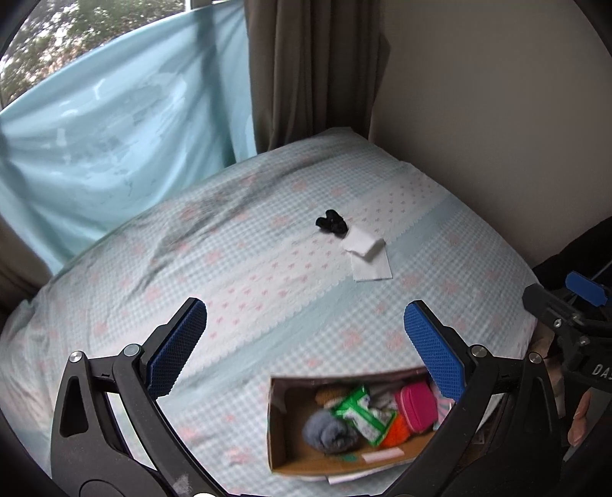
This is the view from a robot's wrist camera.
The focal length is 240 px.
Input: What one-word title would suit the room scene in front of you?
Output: Bedroom
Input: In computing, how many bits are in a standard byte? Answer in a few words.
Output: Eight bits
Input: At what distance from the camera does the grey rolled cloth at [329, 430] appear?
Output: 10.6 in
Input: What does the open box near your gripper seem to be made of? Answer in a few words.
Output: Brown cardboard
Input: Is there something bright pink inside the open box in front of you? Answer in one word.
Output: Yes
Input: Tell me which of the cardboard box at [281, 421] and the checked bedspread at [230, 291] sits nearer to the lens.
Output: the cardboard box
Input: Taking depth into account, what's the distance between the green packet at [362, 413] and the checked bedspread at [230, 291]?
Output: 14.8 in
